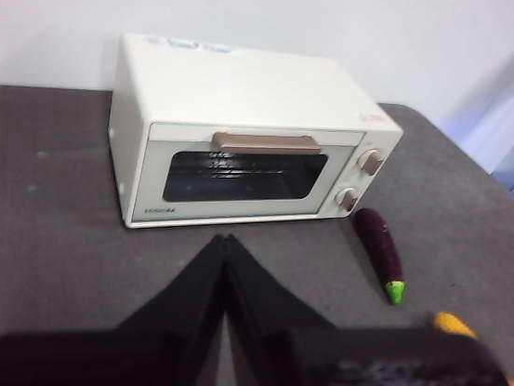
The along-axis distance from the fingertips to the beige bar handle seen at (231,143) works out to 33.8 cm.
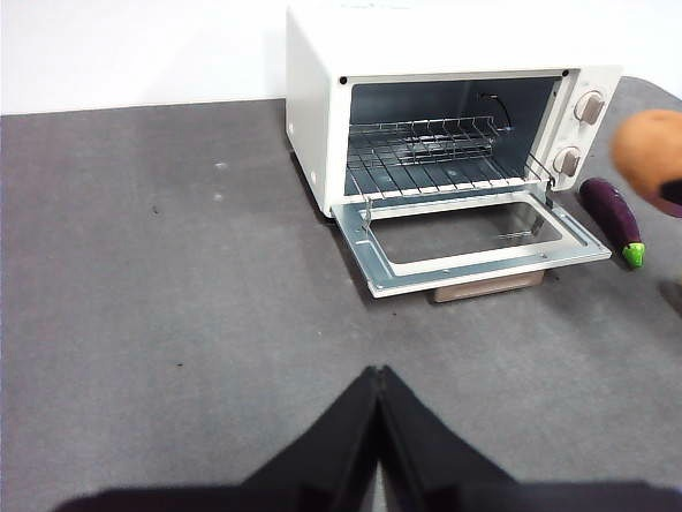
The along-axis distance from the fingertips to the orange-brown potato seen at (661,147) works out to 27.7 cm.
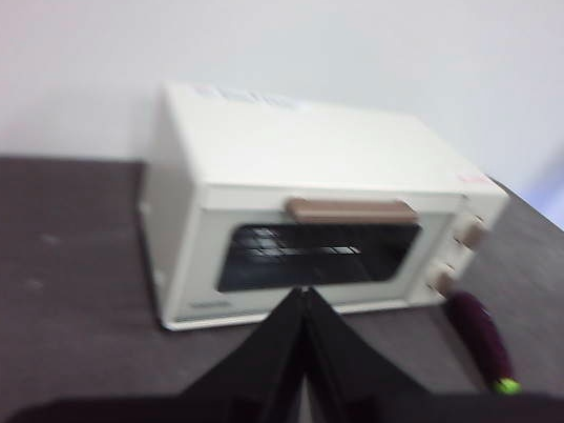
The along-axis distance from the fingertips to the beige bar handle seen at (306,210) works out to 27.7 cm.
